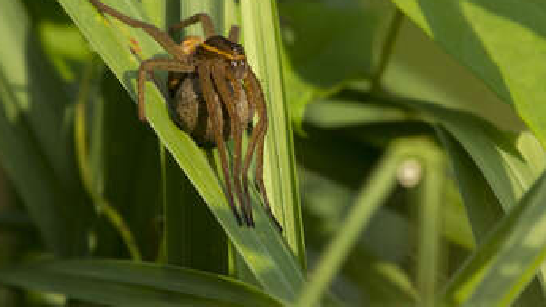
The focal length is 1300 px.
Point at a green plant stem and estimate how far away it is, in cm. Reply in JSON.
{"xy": [87, 171], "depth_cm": 19.6}
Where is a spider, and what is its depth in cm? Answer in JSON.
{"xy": [206, 97], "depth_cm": 17.0}
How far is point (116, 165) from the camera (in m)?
0.199
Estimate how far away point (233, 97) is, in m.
0.173
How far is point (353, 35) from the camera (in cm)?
21.3
